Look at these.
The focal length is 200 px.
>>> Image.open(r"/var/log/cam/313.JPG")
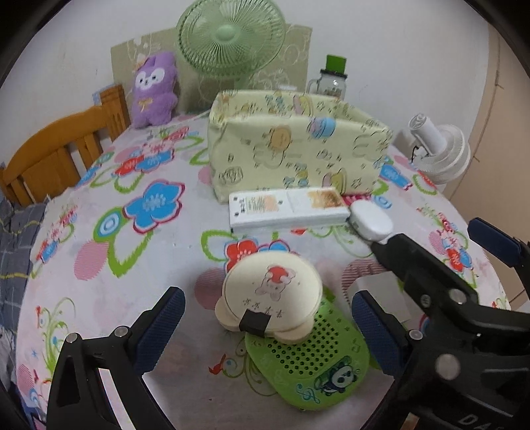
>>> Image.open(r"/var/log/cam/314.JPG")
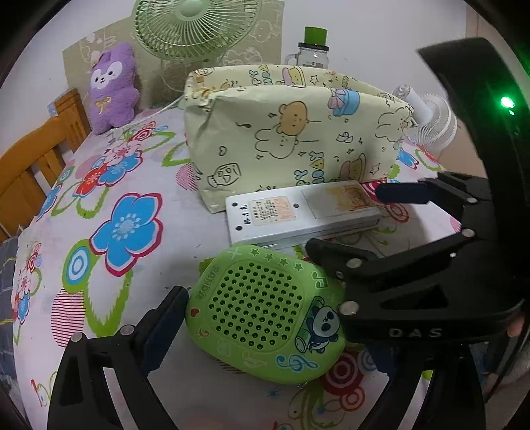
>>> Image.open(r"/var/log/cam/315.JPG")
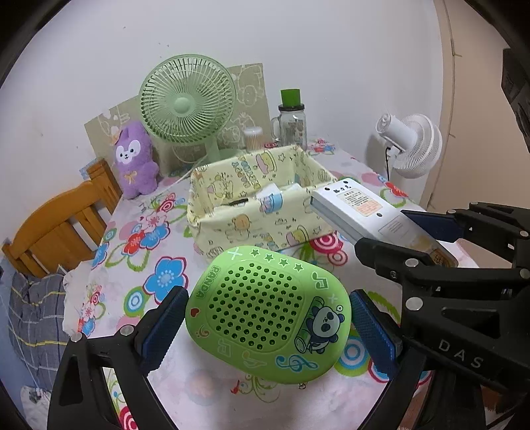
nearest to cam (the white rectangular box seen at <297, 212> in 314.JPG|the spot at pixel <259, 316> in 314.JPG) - the spot at pixel <259, 316> in 314.JPG
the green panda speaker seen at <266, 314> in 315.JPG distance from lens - 10.2 centimetres
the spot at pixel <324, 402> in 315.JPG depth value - 14.6 centimetres
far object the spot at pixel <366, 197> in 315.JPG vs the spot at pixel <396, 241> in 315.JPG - the spot at pixel <366, 197> in 315.JPG
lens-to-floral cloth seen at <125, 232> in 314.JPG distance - 15.2 centimetres
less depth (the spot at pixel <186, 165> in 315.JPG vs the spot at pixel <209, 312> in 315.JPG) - the spot at pixel <209, 312> in 315.JPG
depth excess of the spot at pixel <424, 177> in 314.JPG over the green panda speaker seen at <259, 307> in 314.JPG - 12.0 centimetres
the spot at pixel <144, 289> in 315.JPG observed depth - 27.6 centimetres
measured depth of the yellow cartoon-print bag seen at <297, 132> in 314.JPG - 12.0 centimetres
